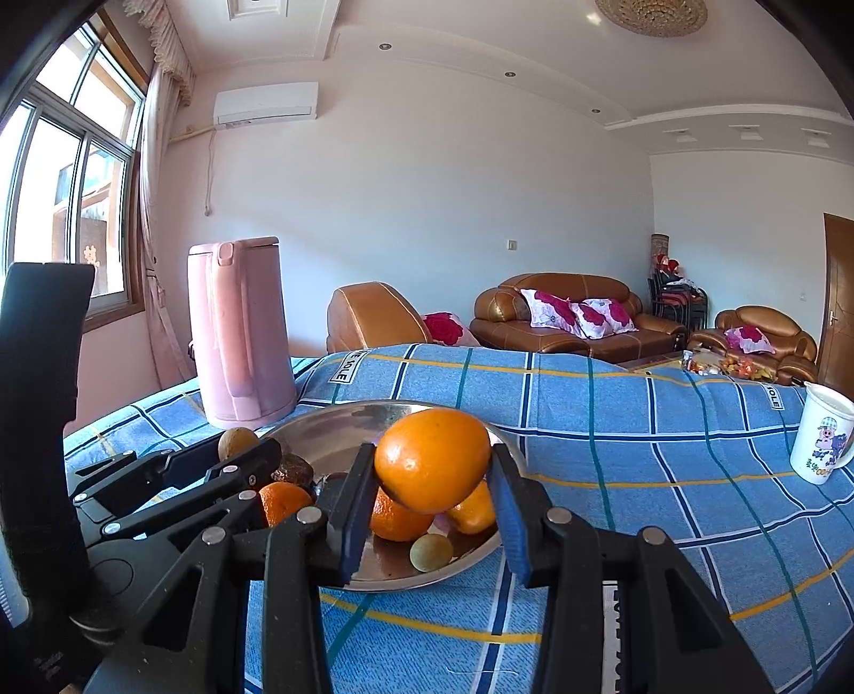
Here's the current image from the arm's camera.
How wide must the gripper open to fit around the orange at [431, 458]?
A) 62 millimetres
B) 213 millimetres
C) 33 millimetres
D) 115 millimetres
C)

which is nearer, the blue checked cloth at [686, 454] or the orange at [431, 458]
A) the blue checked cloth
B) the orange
B)

